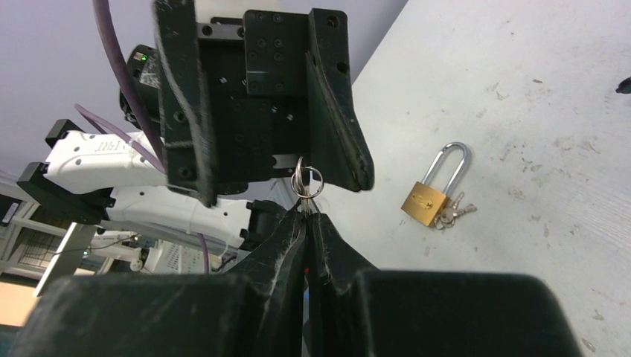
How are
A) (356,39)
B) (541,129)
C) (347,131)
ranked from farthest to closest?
1. (356,39)
2. (541,129)
3. (347,131)

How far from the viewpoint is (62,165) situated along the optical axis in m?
0.361

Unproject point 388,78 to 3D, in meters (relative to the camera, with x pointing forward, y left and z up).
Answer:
(0.626, -0.145, 0.193)

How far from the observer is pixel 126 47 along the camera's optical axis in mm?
603

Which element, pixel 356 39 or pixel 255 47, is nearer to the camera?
pixel 255 47

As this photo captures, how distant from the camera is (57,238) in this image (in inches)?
96.81

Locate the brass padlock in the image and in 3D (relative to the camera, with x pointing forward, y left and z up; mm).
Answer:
(427, 196), at (422, -150, -25)

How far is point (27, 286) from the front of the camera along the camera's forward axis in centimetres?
257.3

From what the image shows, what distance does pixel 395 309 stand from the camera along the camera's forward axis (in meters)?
0.032

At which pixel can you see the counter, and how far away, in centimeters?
(521, 111), 37.7 centimeters

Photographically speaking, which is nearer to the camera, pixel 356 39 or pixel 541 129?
pixel 541 129

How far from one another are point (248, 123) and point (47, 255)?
312.6 cm

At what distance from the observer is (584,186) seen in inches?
11.69

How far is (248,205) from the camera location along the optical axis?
0.507m

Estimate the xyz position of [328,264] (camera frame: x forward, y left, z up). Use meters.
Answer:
(0.085, -0.004, -0.023)

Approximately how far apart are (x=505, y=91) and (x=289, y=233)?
1.334 ft

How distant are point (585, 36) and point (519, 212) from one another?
0.685 ft

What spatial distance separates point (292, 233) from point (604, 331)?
0.289 m

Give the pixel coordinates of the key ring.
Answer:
(306, 181)

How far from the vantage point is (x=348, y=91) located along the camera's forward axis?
16.5 centimetres
